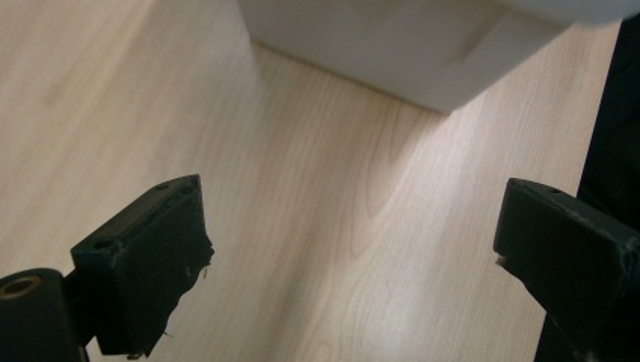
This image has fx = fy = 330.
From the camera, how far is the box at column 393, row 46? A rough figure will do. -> Measured from the camera, the box at column 393, row 46 is 17 centimetres away.
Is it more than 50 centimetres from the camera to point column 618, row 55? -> no
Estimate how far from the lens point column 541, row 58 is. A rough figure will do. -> In camera coordinates, point column 541, row 58 has a depth of 23 centimetres.
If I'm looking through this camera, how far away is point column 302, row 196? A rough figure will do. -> By my estimate, point column 302, row 196 is 21 centimetres from the camera.
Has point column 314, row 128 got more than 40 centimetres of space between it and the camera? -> no
